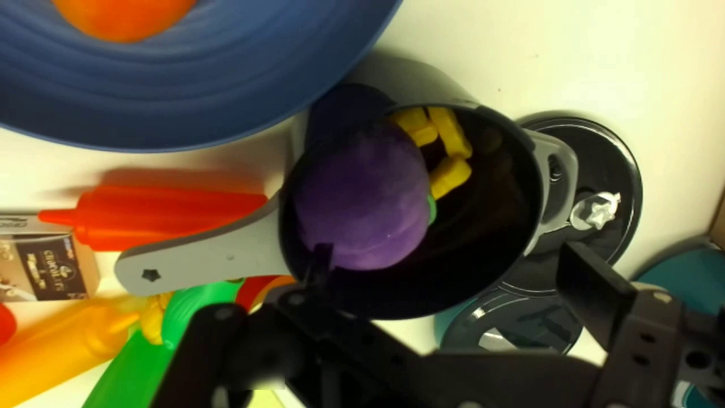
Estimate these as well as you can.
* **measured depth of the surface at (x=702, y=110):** 27.6 cm.
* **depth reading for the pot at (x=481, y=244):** 23.1 cm.
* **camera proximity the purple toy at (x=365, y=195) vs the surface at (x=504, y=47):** The purple toy at (x=365, y=195).
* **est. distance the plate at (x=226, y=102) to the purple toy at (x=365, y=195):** 8.8 cm.
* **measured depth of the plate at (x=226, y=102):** 20.1 cm.
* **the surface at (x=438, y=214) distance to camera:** 26.8 cm.
